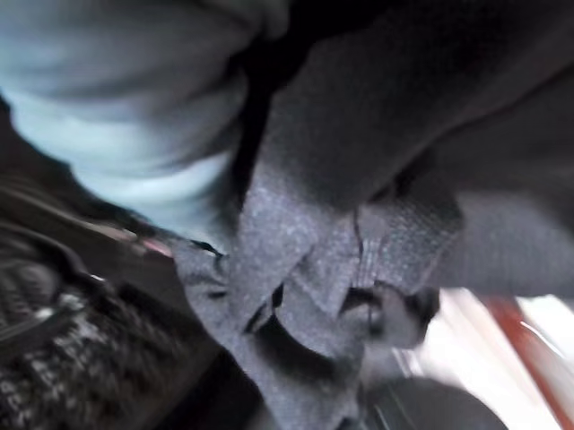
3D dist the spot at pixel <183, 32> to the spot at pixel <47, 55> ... 4.7 centimeters
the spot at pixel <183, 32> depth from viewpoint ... 5.6 centimeters
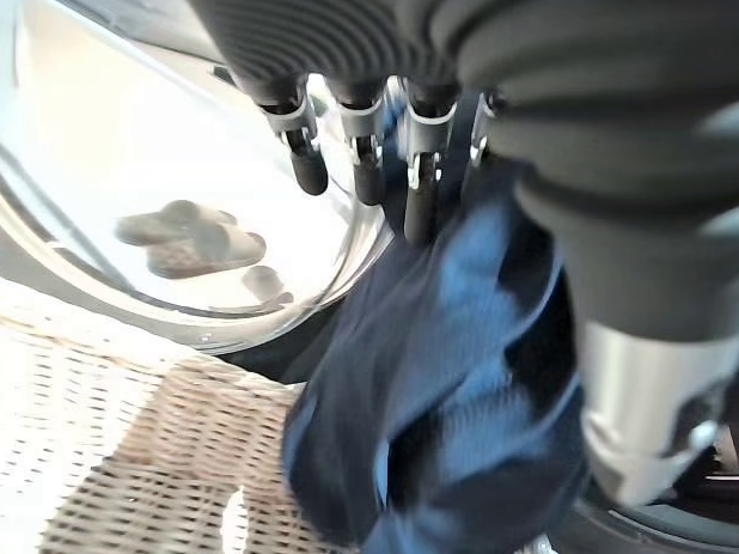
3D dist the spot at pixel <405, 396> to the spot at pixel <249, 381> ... 11.7 centimeters
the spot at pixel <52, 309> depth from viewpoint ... 17.0 centimeters
